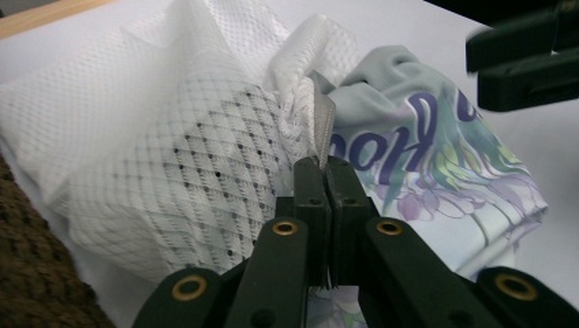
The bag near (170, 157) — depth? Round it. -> 11 cm
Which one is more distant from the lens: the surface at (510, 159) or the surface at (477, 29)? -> the surface at (477, 29)
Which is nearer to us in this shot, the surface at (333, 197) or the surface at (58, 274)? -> the surface at (333, 197)
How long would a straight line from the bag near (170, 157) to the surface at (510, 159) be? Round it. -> 15 cm
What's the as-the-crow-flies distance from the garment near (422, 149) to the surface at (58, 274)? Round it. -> 18 cm
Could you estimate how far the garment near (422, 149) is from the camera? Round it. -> 13 cm
